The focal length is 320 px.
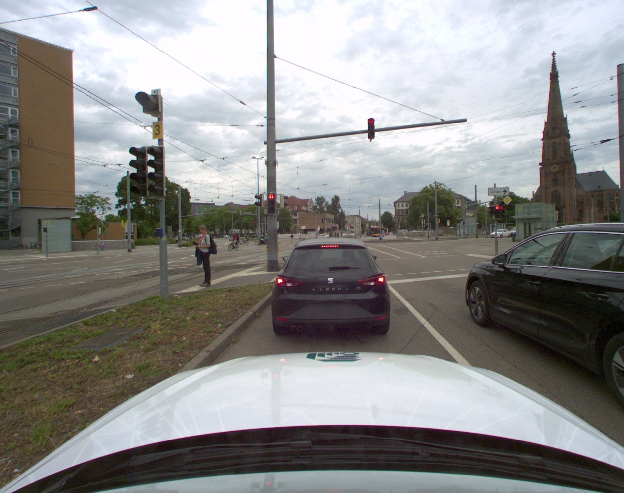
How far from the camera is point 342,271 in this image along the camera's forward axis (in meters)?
4.35

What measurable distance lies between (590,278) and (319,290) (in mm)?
2922

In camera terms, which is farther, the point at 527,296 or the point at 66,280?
the point at 66,280

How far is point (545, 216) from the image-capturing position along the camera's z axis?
33.2 m

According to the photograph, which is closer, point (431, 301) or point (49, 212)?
point (431, 301)

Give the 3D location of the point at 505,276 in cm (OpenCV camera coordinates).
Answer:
(276, 42, 442)

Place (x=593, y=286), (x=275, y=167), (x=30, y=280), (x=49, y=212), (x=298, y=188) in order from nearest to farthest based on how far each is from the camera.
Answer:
(x=593, y=286), (x=275, y=167), (x=30, y=280), (x=298, y=188), (x=49, y=212)

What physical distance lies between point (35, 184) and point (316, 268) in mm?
76095

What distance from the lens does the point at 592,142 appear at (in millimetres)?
16986

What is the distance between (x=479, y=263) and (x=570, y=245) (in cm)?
179

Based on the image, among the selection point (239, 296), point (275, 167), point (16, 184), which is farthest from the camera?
point (16, 184)

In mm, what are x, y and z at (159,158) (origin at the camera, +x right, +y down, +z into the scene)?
(-3300, -1911, 7083)

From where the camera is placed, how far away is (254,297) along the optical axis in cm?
716

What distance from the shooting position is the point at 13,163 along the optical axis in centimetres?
5726

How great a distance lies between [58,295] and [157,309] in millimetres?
4978

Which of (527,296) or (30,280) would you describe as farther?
(30,280)

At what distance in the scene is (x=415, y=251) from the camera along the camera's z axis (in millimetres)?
25344

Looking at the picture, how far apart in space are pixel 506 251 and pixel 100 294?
1027 cm

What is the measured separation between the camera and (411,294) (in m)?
7.78

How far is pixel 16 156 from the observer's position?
2315 inches

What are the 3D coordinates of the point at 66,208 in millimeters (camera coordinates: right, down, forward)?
(-46626, -7341, 63543)

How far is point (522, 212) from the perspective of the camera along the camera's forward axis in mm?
34969

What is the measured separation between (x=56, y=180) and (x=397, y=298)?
7552 centimetres
